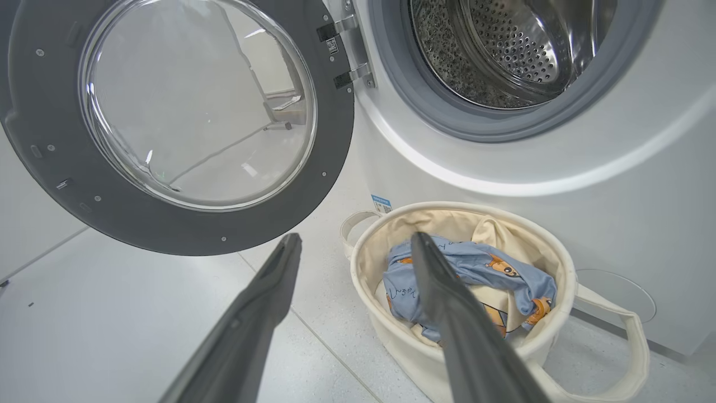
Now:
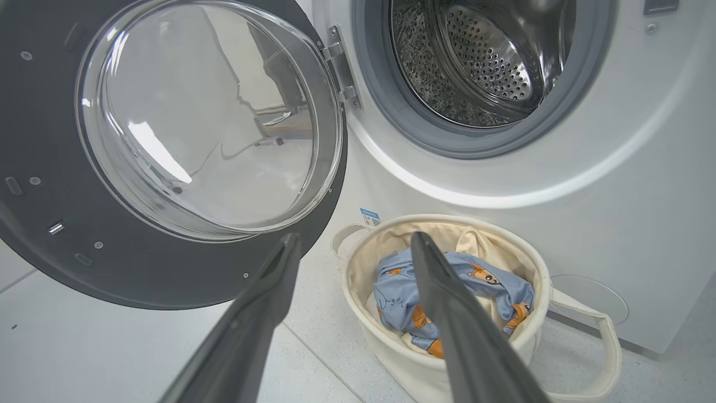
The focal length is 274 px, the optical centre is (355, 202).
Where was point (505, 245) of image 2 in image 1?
[527, 236]
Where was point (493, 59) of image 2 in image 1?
[518, 38]
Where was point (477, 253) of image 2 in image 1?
[496, 244]
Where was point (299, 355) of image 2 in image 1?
[306, 341]
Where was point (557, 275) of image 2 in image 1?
[582, 269]
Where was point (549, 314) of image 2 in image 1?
[572, 311]
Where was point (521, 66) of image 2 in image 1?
[548, 45]
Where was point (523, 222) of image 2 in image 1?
[546, 211]
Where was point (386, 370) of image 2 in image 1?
[393, 360]
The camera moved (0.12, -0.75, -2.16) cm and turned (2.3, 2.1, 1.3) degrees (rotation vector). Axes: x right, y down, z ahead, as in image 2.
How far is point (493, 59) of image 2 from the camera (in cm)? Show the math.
Same point in image 1: (518, 38)
Lens distortion: small
With the camera's turn undone = (518, 38) rotated by (-2.3, -2.1, -1.3) degrees = (498, 52)
Shift in y = 52 - 59 = -7 px, too small to triangulate
Estimated depth ≈ 64.0 cm
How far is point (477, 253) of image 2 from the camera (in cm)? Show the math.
Same point in image 1: (496, 244)
Lens distortion: small
With the camera's turn undone = (496, 244) rotated by (-2.3, -2.1, -1.3) degrees = (485, 251)
Shift in x = 485 - 477 = 8 px, too small to triangulate
Estimated depth ≈ 44.7 cm
